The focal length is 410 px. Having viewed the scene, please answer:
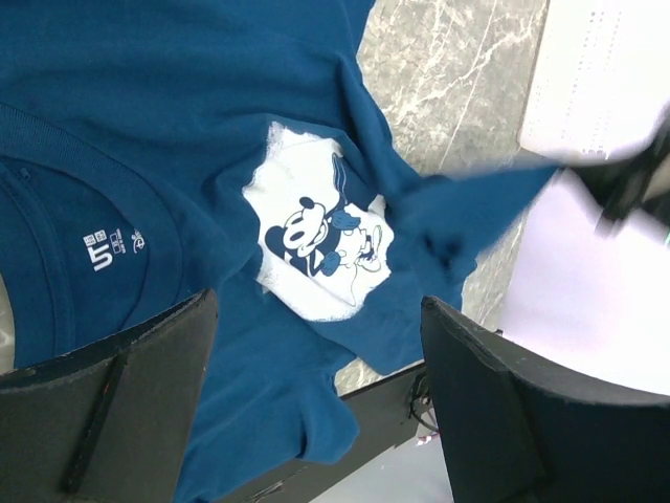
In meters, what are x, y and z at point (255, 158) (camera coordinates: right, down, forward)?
(-0.053, -0.065, 0.278)

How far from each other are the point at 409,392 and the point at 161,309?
435 millimetres

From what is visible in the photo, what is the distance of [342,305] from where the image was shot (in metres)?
0.393

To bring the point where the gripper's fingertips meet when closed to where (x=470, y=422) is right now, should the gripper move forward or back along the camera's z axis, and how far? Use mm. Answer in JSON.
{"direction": "back", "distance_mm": 54}

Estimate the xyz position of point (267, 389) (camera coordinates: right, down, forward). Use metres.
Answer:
(-0.057, 0.117, 0.354)

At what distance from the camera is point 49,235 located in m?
0.205

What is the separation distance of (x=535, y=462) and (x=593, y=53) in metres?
0.842

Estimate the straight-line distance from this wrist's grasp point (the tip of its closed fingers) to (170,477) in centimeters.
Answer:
7.0

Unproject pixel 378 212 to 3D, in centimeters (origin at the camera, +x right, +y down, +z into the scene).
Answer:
(4.4, -4.1, 40.3)

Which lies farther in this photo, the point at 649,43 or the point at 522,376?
the point at 649,43

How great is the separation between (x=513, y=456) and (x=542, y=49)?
2.375ft

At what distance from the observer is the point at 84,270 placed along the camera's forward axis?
0.223 meters

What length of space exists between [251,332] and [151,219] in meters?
0.126

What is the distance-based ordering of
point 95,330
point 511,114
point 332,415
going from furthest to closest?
point 511,114 → point 332,415 → point 95,330

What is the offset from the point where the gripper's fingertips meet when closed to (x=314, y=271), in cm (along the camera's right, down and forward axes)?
(-1.1, -0.2, 21.5)

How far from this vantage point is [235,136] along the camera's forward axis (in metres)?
0.265

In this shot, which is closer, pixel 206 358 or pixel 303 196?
pixel 206 358

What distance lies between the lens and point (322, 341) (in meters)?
0.398

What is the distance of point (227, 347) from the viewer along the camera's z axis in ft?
1.018

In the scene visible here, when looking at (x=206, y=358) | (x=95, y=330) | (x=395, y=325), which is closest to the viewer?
(x=206, y=358)

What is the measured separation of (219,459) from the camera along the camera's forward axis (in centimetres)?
32.7

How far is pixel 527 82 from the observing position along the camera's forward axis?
0.641 m

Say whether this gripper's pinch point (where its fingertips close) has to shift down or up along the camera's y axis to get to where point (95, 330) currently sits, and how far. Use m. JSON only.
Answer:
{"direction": "down", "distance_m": 0.027}

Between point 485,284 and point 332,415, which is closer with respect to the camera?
point 332,415

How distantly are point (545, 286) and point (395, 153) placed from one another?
0.625 m

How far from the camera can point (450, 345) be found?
111mm

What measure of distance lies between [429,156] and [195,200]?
0.303 metres
